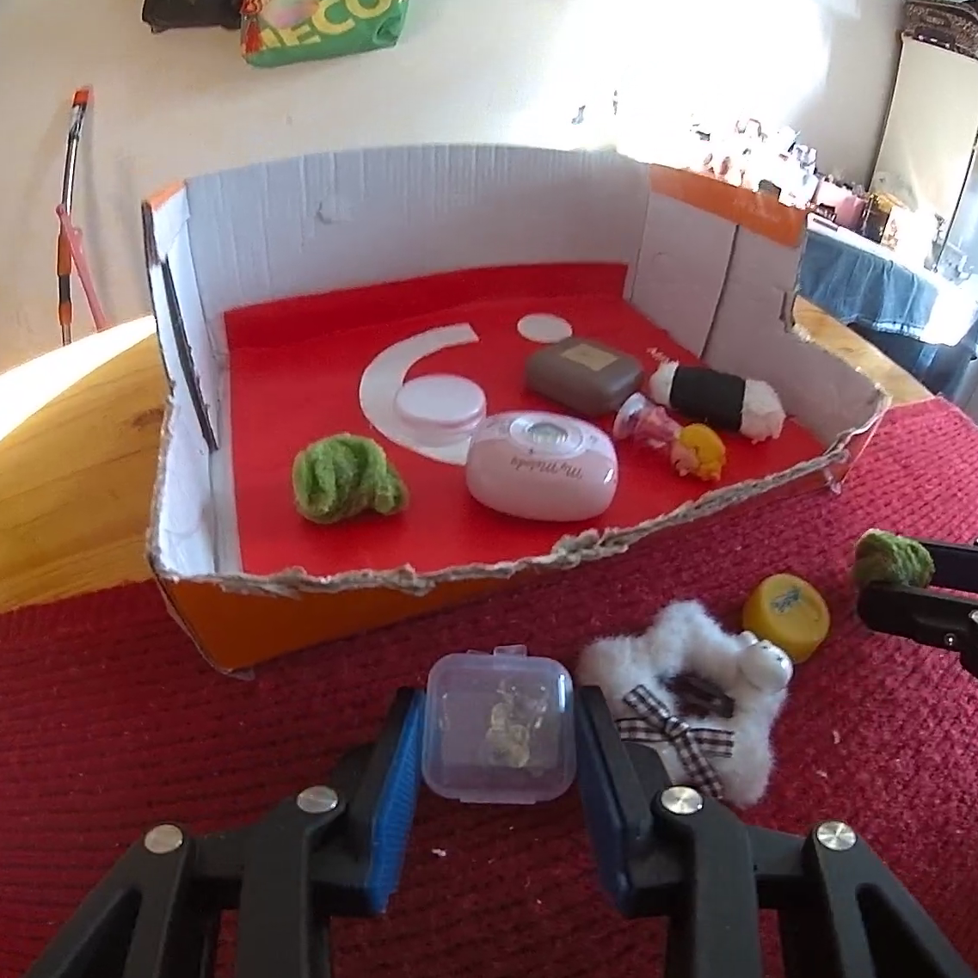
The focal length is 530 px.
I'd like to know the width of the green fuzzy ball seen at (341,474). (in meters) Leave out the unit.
0.034

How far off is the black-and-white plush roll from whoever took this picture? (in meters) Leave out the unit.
0.215

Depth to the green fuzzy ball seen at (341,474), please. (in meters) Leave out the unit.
0.162

